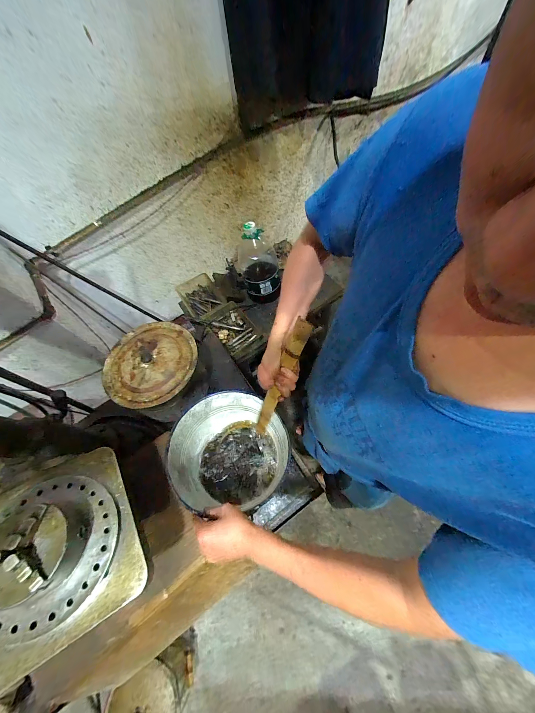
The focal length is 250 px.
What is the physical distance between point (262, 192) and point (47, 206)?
3.040 ft

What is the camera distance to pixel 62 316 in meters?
0.923

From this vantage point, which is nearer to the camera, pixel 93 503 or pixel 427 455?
pixel 427 455

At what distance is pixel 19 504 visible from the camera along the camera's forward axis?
0.432 metres

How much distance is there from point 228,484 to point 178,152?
1.158 meters

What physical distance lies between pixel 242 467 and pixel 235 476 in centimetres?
2.6

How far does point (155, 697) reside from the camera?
83.5 cm

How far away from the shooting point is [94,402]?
50.02 inches

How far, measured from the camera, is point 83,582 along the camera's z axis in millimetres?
393

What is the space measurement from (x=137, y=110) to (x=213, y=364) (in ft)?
2.696

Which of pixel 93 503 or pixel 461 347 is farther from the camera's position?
pixel 93 503

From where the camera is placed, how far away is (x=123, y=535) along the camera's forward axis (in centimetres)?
43.3

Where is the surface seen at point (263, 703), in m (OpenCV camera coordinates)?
(-0.017, 1.354, 0.970)

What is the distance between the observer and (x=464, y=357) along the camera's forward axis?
0.601 ft

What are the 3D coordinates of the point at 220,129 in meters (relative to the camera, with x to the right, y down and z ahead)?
(-0.190, -0.910, 0.998)

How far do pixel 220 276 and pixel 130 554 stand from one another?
112.5 cm

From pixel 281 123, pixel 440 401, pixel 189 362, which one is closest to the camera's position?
pixel 440 401

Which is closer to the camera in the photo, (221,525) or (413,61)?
(221,525)

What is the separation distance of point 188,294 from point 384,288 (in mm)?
1187

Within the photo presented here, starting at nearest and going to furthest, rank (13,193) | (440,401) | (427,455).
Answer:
(440,401) → (427,455) → (13,193)

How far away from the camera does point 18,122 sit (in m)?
0.679

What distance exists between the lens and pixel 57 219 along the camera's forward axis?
867 mm

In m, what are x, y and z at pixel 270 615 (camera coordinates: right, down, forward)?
(0.014, 1.115, 1.070)
